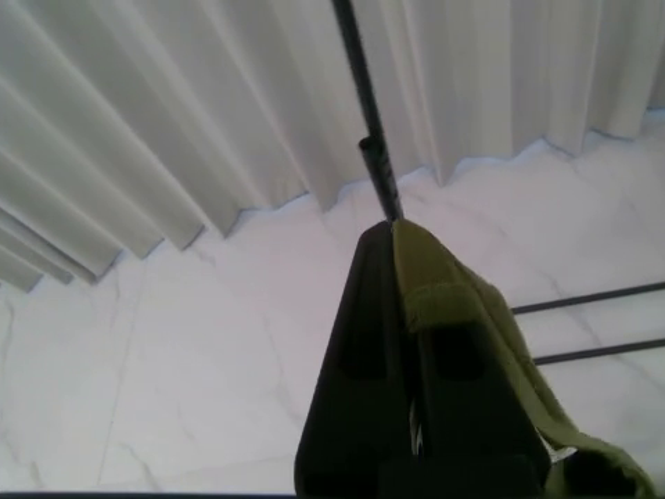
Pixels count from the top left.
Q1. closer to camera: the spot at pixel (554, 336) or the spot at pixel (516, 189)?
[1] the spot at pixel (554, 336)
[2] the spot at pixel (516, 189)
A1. 1

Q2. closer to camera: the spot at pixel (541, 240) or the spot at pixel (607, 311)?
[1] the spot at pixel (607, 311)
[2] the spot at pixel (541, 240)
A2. 1

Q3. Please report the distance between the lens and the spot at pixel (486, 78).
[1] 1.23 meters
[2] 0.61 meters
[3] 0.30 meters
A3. 1

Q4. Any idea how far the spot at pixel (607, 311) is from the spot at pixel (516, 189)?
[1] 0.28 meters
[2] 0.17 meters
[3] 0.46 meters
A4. 3

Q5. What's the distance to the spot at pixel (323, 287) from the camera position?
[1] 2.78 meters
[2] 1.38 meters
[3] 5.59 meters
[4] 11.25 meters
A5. 2

